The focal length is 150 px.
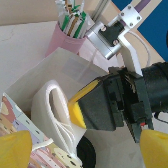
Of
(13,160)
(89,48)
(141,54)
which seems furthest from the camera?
(141,54)

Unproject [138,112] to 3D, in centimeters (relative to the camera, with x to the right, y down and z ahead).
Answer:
(5.4, 2.8, 14.8)

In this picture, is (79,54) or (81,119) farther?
(79,54)

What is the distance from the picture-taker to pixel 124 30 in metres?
0.158

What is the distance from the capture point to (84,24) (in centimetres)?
39.2

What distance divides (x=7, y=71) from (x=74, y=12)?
0.894 ft

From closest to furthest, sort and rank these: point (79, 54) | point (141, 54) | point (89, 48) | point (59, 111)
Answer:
point (59, 111)
point (79, 54)
point (89, 48)
point (141, 54)

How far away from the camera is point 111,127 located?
178mm

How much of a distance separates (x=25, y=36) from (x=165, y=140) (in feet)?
1.967

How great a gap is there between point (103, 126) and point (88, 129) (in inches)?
6.78

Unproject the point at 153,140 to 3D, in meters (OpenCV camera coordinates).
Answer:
(0.036, 0.029, 0.076)

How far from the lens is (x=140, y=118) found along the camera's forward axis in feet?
0.497

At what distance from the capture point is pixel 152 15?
0.657 meters

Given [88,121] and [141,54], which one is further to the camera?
[141,54]

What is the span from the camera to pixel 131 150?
256 mm

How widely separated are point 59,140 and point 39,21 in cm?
62.7

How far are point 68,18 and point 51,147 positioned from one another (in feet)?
1.038

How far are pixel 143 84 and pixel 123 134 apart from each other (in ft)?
0.541

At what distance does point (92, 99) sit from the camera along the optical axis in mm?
171

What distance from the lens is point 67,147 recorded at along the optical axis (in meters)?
0.164

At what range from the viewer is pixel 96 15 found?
2.767ft

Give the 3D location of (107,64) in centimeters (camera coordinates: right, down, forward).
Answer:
(9.7, -8.0, 63.0)

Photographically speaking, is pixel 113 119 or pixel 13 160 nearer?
pixel 13 160
